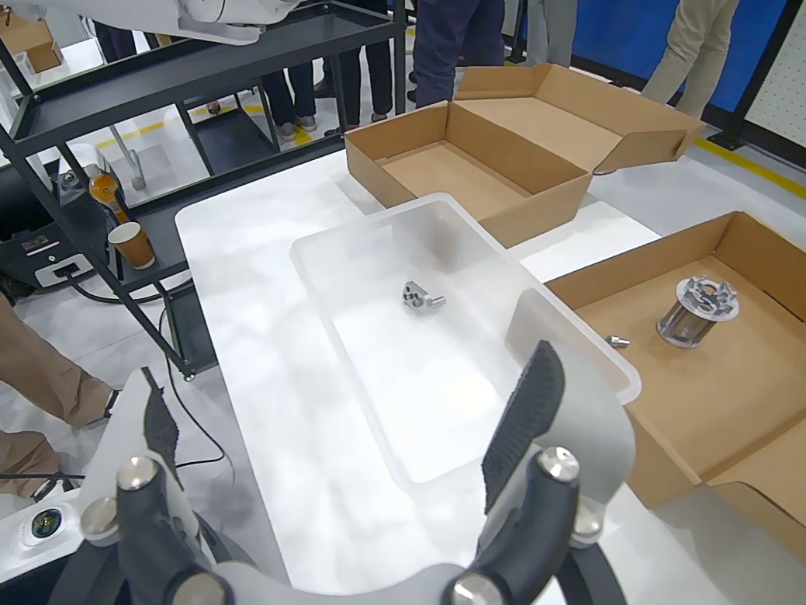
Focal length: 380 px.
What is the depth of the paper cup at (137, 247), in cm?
88.2
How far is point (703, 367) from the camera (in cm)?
36.8
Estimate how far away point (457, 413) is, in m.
0.364
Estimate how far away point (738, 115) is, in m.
1.506
